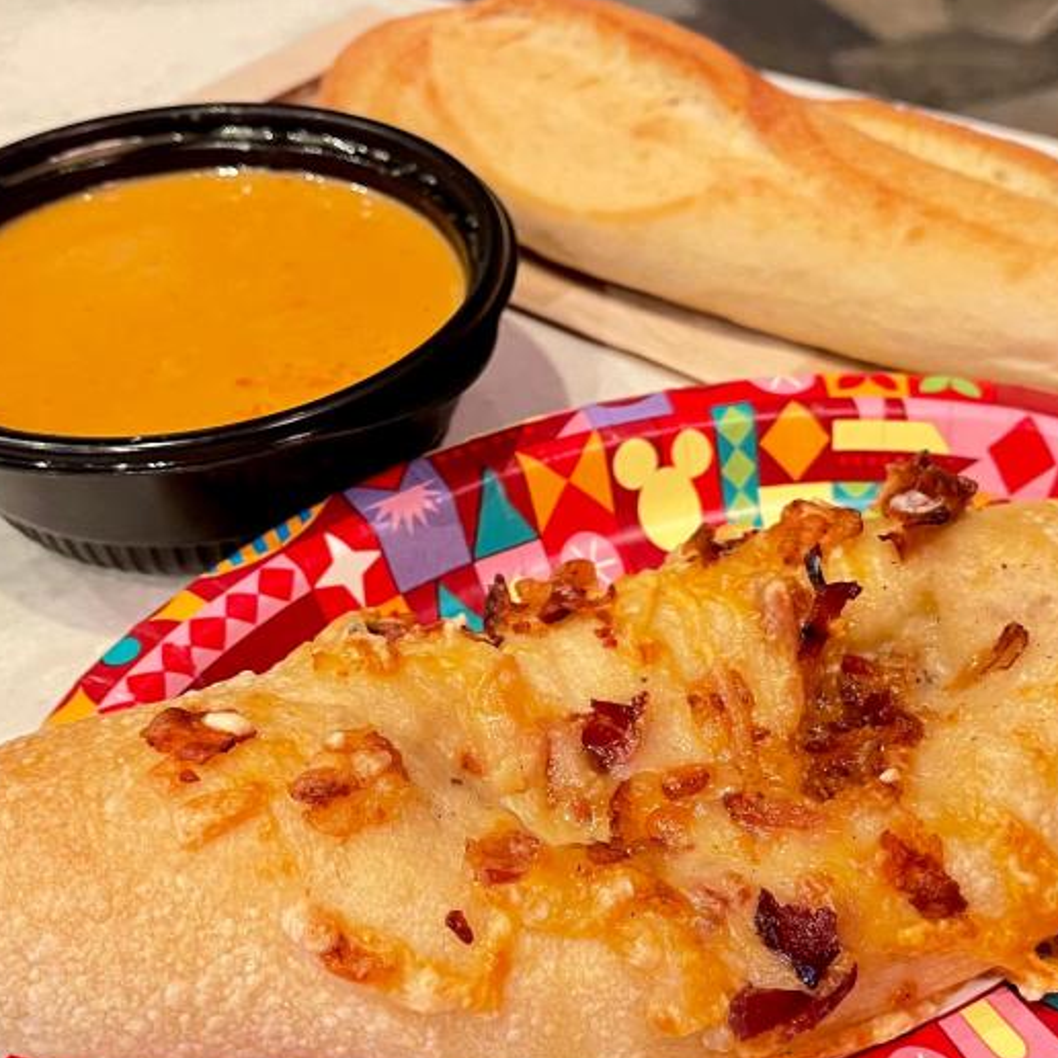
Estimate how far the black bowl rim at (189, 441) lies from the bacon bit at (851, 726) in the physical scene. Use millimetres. 135
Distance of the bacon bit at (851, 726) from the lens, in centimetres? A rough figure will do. 38
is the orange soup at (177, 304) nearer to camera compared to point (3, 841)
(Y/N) N
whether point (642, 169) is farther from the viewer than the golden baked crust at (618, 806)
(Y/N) Y
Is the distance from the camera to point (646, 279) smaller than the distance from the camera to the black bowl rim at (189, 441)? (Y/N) N
